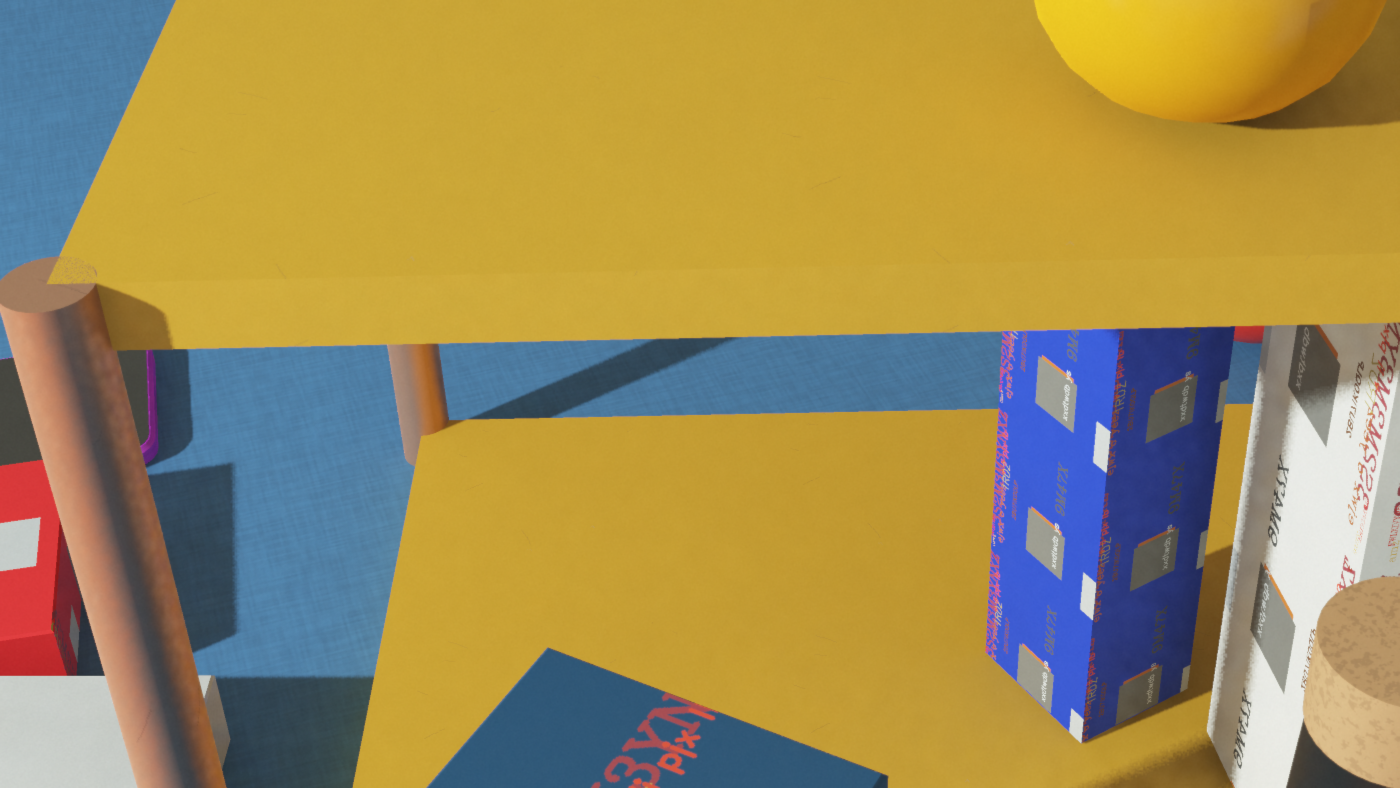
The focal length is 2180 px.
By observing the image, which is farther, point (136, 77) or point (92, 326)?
point (136, 77)

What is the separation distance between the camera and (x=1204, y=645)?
64.3cm

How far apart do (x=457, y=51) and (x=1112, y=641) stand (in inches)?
10.57

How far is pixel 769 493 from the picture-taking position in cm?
70.7

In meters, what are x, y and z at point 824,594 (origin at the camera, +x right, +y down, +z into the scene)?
(0.038, 0.062, 0.667)

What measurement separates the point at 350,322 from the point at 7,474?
1.229ft

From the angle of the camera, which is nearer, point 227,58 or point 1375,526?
point 227,58

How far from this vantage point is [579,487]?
71.3 cm

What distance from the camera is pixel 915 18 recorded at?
1.409 ft

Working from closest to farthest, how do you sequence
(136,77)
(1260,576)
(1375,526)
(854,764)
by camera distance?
(854,764), (1375,526), (1260,576), (136,77)

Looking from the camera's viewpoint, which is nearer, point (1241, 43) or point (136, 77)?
point (1241, 43)

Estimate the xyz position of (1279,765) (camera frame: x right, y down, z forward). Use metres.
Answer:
(0.149, 0.095, 0.558)

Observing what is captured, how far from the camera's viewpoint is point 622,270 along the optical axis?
0.363m

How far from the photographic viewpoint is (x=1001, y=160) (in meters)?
0.386

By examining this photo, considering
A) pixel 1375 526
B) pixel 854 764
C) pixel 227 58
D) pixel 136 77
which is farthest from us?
pixel 136 77

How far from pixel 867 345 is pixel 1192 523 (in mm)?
226

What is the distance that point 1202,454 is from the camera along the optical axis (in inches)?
22.50

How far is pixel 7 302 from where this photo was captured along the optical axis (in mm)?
363

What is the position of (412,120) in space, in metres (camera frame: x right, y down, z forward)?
(-0.054, -0.051, 0.406)

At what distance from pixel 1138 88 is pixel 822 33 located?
7.5 cm

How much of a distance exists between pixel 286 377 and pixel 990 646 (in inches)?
11.50

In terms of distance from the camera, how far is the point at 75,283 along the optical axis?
0.367 metres

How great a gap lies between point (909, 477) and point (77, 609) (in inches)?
10.62
